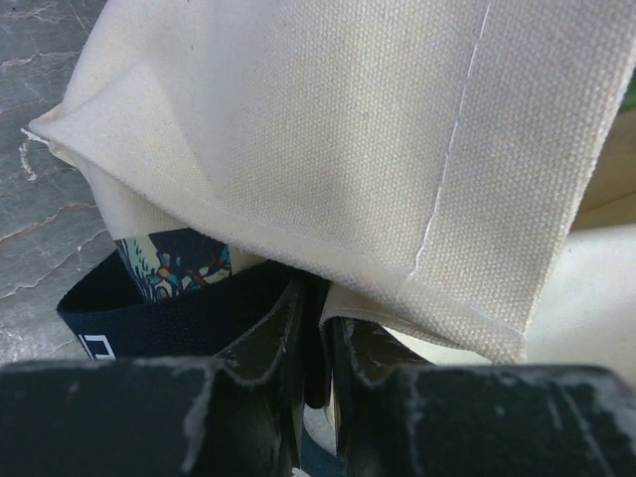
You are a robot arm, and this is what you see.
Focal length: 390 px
the surface at (209, 347) depth value = 0.130m
camera range gap the surface at (608, 219) over the surface at (493, 460) = 0.193m
camera proximity the surface at (215, 418) vs the surface at (204, 231) = The surface at (215, 418)
the surface at (478, 335) camera depth = 0.078m
the surface at (303, 63) camera range = 0.095m
Euclidean the surface at (215, 418)–the surface at (608, 219) = 0.257m
